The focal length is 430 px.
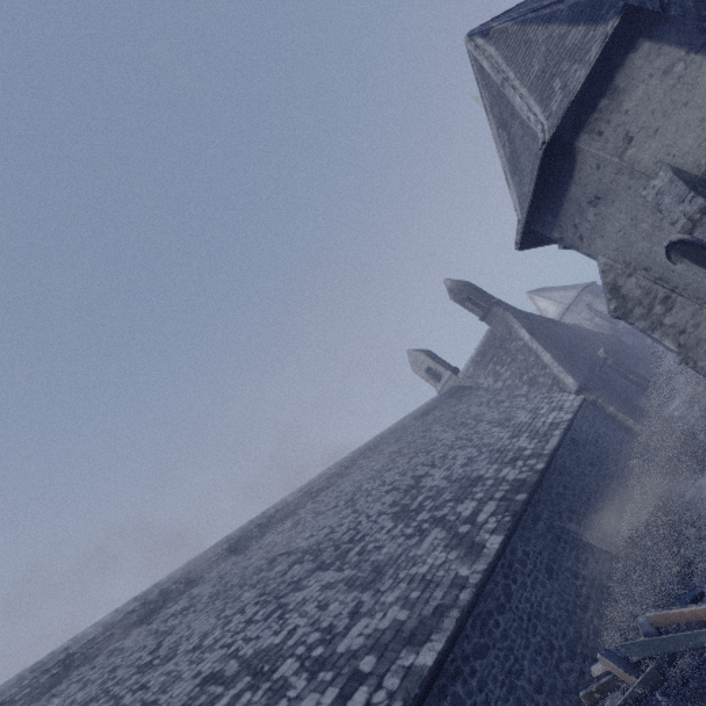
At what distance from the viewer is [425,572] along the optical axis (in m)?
9.40

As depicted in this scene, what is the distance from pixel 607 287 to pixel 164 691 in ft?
44.9

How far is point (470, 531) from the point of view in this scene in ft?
34.6

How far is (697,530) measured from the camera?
9.05 m

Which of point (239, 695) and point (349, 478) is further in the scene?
point (349, 478)

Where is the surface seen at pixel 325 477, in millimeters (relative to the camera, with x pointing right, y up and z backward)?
(-1207, -5315, -18187)

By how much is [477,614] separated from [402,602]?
4.68ft

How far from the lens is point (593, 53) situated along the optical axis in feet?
29.7

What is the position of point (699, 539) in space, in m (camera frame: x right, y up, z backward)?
(6.69, -3.64, -8.55)

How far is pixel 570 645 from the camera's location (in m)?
8.42

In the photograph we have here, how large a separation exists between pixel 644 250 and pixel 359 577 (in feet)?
34.3

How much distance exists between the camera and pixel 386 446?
2041 centimetres

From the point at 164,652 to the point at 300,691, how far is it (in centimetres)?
409

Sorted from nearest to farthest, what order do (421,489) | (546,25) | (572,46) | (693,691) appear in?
(693,691) → (572,46) → (546,25) → (421,489)

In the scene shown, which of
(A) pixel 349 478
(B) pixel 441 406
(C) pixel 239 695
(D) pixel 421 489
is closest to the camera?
(C) pixel 239 695

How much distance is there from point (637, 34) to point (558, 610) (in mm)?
11717

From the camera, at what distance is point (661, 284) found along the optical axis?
11434 mm

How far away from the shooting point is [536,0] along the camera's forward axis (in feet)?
37.6

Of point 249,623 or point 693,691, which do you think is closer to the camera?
point 693,691

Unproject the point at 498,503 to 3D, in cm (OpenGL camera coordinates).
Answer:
(388, -404, -1163)

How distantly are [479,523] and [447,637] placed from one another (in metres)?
3.90

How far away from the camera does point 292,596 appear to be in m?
9.97

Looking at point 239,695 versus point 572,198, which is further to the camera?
point 572,198
